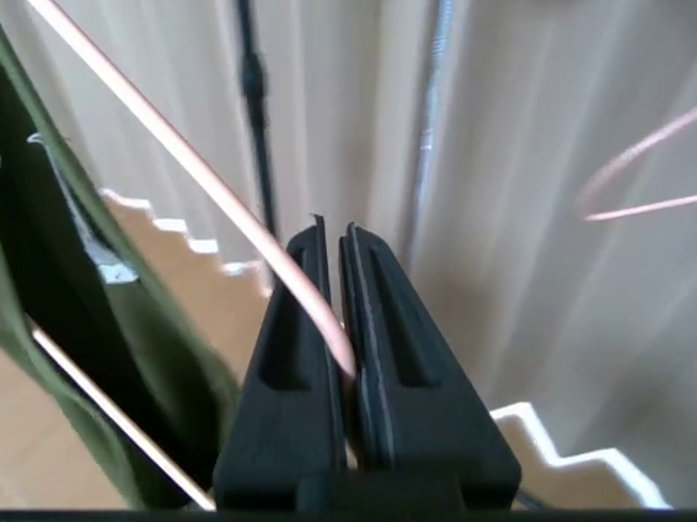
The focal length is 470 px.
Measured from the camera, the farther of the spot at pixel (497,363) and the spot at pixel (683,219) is the spot at pixel (497,363).
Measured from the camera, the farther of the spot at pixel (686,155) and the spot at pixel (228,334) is the spot at pixel (228,334).
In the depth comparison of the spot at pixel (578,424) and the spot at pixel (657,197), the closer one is the spot at pixel (657,197).
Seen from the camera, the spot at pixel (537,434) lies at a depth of 110.1 cm.
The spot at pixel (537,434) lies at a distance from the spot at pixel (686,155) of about 72.3 cm.
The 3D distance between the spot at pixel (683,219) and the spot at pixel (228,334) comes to 105.5 cm.
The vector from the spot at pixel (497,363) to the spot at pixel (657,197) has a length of 47.2 cm.
